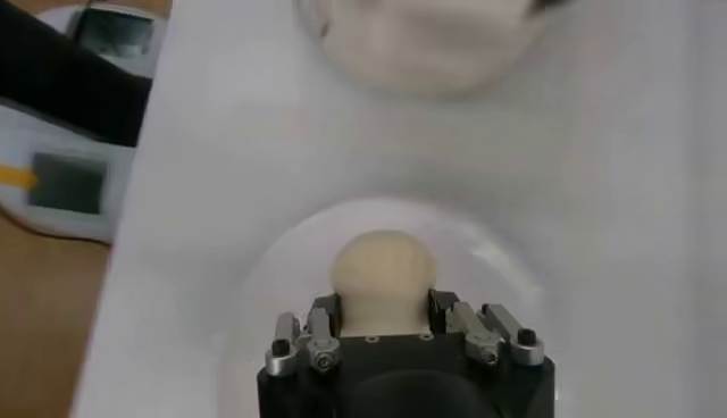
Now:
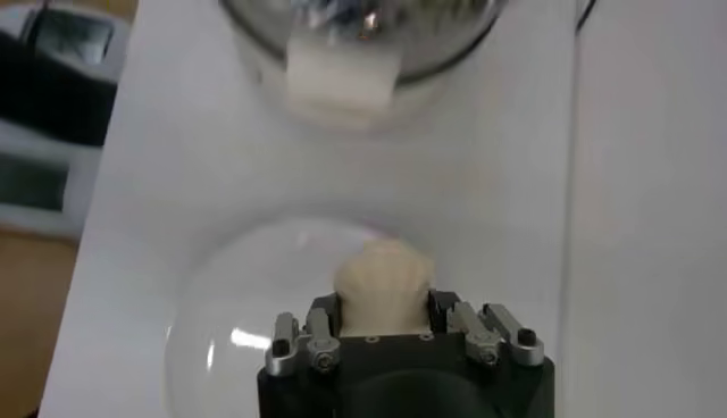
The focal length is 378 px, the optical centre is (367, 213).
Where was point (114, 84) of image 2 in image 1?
[151, 77]
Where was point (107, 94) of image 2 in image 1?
[143, 89]
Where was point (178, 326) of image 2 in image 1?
[231, 329]
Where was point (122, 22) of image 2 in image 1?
[159, 19]
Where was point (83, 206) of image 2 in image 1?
[121, 207]
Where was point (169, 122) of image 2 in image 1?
[219, 88]
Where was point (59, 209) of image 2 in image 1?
[97, 213]
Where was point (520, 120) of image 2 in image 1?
[630, 81]
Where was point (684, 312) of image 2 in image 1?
out of view
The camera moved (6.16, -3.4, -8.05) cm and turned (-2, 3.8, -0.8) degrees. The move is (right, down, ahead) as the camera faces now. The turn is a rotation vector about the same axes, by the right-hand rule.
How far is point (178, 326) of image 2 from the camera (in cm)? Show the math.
Match in image 1: (231, 329)
Lens distortion: small
With the camera's turn undone = (231, 329) rotated by (2, -3.8, 0.8) degrees = (202, 315)
Disparity in x = 202 − 178 = 24 px
Pixels from centre = 202 − 367 = -165 px
Depth = (focal length × move right − pixels from centre × move ahead) ÷ disparity = (378 × 6.16 − (-165) × (-8.05)) ÷ 24 = (2328.48 − 1328.25) ÷ 24 = 1000.23 ÷ 24 = 41.7 cm
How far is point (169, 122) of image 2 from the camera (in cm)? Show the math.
Match in image 1: (219, 88)
Lens distortion: small
With the camera's turn undone = (219, 88) rotated by (2, -3.8, 0.8) degrees = (189, 67)
Disparity in y = 67 − 122 = -55 px
Pixels from centre = 67 − 213 = -146 px
Depth = (focal length × move down − pixels from centre × move ahead) ÷ disparity = (378 × (-3.4) − (-146) × (-8.05)) ÷ (-55) = (-1285.2 − 1175.3) ÷ (-55) = -2460.5 ÷ (-55) = 44.7 cm
